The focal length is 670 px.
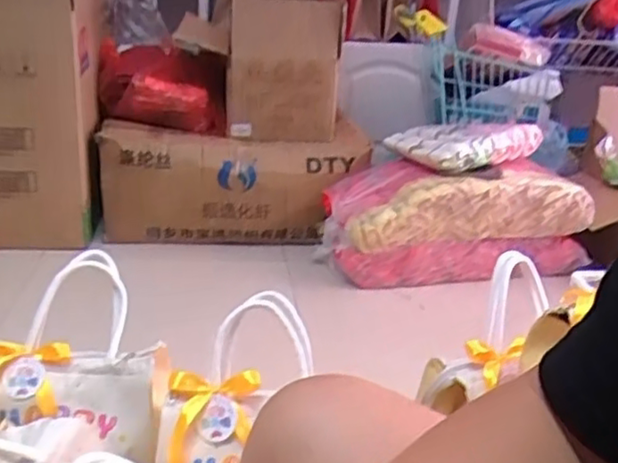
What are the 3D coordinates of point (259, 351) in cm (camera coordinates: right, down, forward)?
(-6.0, 14.4, 79.5)

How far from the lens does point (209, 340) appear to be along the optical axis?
5.612 feet

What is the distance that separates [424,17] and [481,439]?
62.75 inches

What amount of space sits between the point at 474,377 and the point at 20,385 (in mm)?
593

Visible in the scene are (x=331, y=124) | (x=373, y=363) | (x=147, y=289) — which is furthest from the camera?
(x=331, y=124)

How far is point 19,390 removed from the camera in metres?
0.827

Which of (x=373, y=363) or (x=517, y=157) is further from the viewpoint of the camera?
(x=517, y=157)

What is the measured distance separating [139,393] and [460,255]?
3.185ft

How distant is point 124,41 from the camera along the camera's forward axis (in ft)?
6.240

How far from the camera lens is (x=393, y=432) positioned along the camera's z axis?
1.327 ft

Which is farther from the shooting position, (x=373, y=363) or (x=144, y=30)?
(x=144, y=30)

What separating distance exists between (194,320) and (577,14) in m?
1.517

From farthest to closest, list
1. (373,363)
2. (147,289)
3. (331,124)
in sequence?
(331,124)
(147,289)
(373,363)

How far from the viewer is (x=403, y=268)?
1.576 metres

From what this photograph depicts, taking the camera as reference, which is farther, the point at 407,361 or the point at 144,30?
the point at 144,30

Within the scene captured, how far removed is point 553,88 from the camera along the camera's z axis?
75.41 inches

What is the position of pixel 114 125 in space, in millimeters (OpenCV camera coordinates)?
(-489, -268, 1649)

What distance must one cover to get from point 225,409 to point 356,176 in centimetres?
100.5

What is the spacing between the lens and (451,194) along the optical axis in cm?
156.8

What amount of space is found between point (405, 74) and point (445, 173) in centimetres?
61.4

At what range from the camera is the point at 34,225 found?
1.681 metres

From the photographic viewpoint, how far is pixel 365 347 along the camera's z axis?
148.5 cm

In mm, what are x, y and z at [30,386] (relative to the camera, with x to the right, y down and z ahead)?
(-355, 199, 831)
